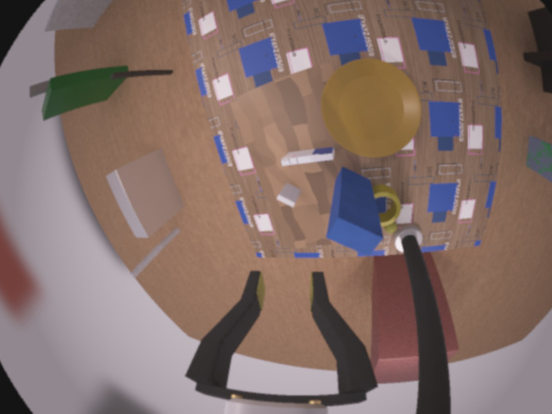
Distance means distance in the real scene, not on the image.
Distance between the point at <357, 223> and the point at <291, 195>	25 cm
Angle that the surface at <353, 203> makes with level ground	90°
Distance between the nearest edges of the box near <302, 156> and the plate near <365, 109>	2 cm
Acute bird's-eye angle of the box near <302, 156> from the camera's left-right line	14°
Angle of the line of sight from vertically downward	35°
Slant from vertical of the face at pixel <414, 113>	67°
